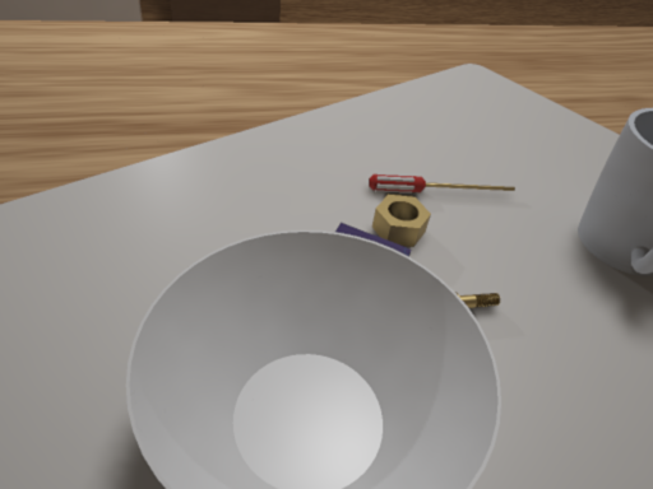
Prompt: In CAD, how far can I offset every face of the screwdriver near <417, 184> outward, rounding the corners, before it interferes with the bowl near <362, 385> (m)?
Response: About 0.124m

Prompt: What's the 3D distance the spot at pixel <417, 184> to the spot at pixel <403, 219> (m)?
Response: About 0.035m

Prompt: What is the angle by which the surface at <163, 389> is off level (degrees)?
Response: About 57°

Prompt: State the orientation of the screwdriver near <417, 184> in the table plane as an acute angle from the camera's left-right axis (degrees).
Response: About 3°

